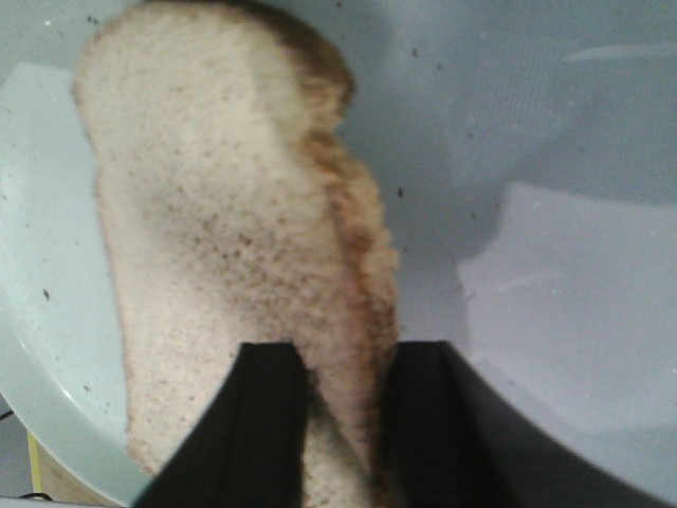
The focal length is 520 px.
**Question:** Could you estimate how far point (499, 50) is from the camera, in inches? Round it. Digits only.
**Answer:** 5

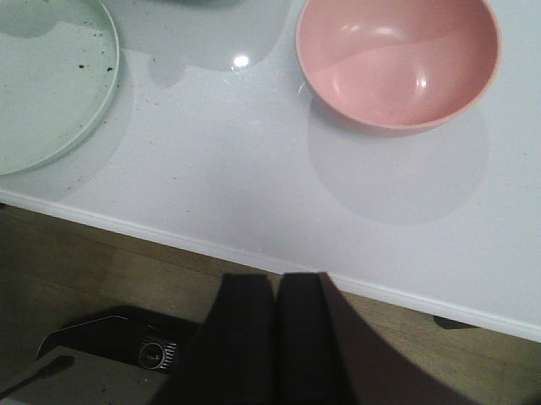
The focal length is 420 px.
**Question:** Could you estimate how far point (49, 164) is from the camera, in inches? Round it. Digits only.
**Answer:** 13

